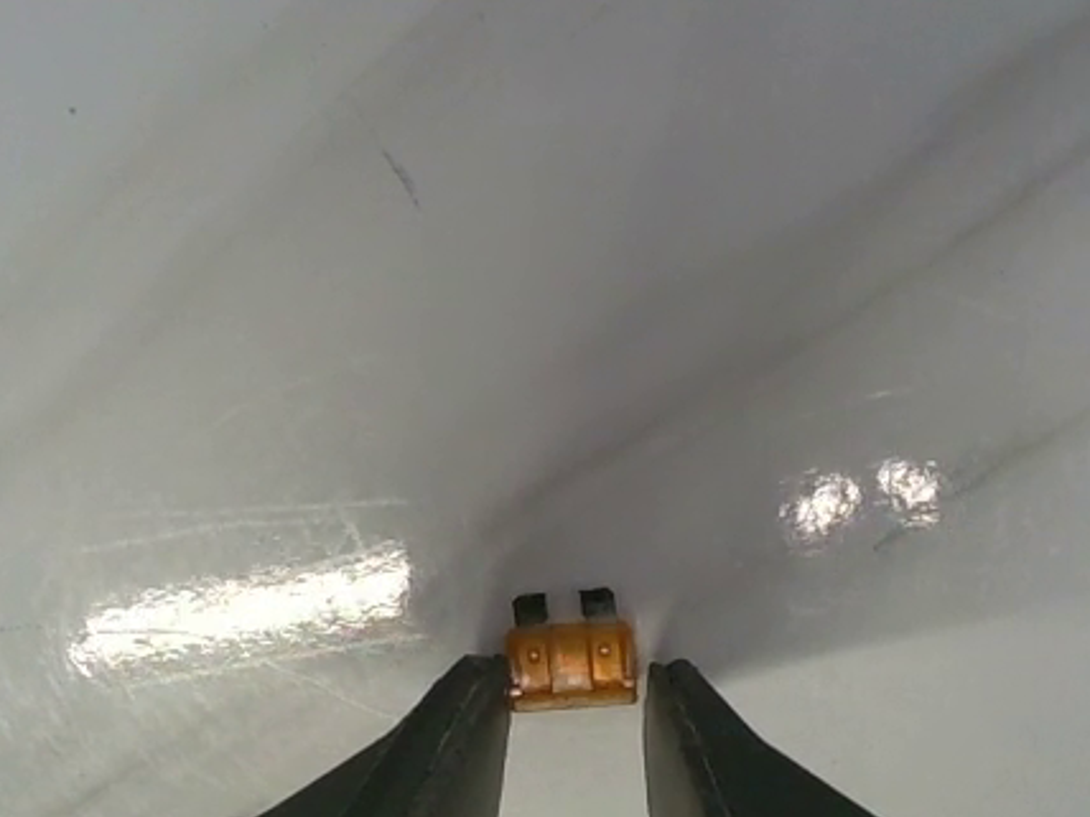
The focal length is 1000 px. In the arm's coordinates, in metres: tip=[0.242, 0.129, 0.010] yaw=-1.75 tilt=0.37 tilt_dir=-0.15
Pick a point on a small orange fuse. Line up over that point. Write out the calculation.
Small orange fuse: pixel (571, 665)
Going straight down, the gripper lands at: (555, 680)
Offset right in the image ≈ 0.002 m
Offset up in the image ≈ 0.004 m
Image right, in the arm's axes = (cos(yaw), sin(yaw)) = (cos(-1.75), sin(-1.75)) = (-0.178, -0.984)
Image up, in the arm's axes = (-sin(yaw), cos(yaw)) = (0.984, -0.178)
Move = offset right × image right + offset up × image up = 0.002 × (-0.178, -0.984) + 0.004 × (0.984, -0.178) = (0.004, -0.003) m
New position = tip + move = (0.242, 0.129) + (0.004, -0.003) = (0.246, 0.126) m
Length of the move = √(0.004² + (-0.003)²) = 0.005 m
Lined up already (within 0.02 m)? 0.005 < 0.02, so yes
